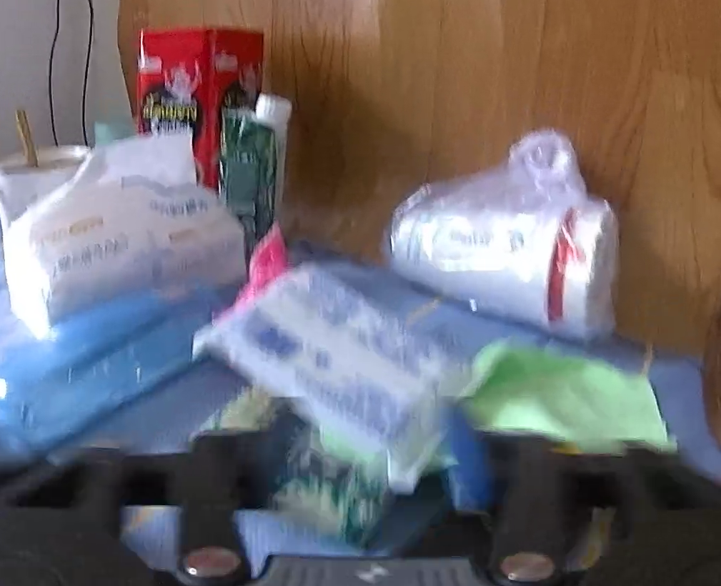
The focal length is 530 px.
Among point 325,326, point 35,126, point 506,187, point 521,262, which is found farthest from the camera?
point 35,126

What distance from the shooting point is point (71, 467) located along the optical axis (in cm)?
7.6

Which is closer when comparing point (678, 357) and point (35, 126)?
point (678, 357)

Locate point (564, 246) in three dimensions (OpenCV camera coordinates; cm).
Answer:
(12.3, -2.8, 30.5)

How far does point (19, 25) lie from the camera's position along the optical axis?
0.54 metres

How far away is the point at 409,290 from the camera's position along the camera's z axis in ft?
1.27

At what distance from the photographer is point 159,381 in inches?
10.39

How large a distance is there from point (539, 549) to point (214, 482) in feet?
0.16

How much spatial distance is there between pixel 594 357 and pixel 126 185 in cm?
31.9

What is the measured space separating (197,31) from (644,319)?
42.0 centimetres

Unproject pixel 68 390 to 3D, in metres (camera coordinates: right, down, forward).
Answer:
(-0.135, 0.046, 0.219)

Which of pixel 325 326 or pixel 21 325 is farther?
pixel 21 325

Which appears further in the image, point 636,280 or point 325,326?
point 636,280

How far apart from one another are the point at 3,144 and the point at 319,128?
463 millimetres

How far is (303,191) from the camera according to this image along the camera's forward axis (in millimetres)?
527

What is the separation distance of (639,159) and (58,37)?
2.386 ft

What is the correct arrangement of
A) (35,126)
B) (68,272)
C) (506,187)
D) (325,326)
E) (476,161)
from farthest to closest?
(35,126), (476,161), (506,187), (68,272), (325,326)

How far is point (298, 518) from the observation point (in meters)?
0.17

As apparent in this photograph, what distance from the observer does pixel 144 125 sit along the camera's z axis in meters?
0.42

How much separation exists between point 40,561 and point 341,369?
0.16 meters

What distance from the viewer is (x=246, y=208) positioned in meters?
0.41

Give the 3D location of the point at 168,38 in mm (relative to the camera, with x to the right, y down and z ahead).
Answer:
(-159, -208, 385)

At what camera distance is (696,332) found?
0.34m
